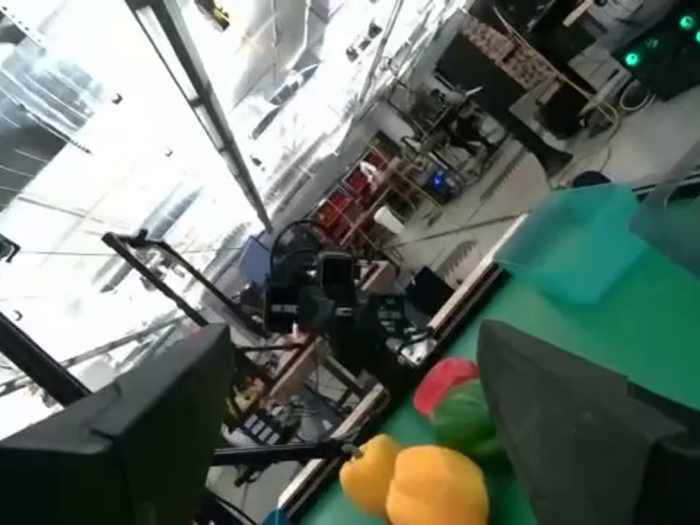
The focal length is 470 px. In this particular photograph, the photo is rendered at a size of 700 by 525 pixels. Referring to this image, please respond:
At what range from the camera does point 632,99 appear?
3.105 metres

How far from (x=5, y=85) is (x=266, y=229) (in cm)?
243.2

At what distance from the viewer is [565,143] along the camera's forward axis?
3295 millimetres

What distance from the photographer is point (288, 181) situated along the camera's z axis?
4.197 m

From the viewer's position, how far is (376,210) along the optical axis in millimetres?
4196

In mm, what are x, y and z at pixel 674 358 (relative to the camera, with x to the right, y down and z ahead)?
(245, 72, 376)

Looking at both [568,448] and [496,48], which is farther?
[496,48]

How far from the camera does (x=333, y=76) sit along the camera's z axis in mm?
4064

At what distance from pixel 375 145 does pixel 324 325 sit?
3.802m

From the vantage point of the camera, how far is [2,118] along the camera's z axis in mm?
1940

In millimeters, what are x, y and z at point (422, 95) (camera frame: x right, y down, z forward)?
(622, -1462, 4180)

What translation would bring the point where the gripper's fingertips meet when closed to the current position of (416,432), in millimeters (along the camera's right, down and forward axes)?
(80, 196, 495)

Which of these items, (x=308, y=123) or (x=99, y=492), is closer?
(x=99, y=492)

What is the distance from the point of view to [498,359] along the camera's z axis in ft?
0.304

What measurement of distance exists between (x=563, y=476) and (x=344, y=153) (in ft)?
14.074

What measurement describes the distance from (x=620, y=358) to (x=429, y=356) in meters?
0.321

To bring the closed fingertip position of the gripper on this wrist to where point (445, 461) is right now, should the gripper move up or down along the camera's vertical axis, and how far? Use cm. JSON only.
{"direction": "down", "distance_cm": 13.8}

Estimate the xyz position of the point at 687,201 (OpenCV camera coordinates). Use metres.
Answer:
(0.287, -0.052, 0.423)

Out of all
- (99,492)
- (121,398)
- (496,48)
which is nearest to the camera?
(99,492)

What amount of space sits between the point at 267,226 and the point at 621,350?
3.847 meters

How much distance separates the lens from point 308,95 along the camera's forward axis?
4.075 m

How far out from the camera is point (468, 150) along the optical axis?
418.9cm

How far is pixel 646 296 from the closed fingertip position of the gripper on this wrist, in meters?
0.437

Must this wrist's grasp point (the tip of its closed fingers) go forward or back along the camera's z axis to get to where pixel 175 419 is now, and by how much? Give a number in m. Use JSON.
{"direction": "back", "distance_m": 0.049}

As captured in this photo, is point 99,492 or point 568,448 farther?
point 568,448

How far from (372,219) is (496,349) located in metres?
4.123

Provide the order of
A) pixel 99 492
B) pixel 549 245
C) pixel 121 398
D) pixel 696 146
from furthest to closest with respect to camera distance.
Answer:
pixel 549 245 > pixel 696 146 > pixel 121 398 > pixel 99 492
